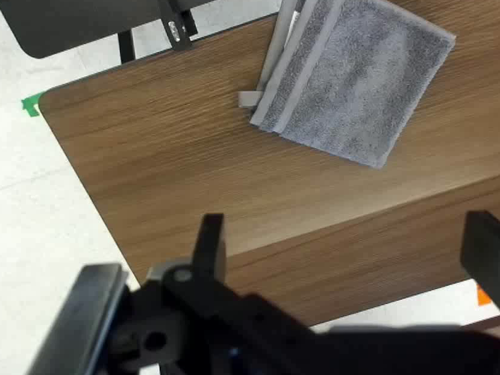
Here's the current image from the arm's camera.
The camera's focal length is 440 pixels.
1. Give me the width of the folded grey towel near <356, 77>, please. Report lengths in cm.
16.8 centimetres, roughly.
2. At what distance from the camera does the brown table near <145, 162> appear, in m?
The depth is 0.533 metres.
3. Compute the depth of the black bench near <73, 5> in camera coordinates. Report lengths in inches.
Its depth is about 18.0 inches.
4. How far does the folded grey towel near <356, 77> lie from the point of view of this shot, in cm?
About 49.1 centimetres from the camera.
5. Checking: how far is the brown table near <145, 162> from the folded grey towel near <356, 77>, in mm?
About 266 millimetres.
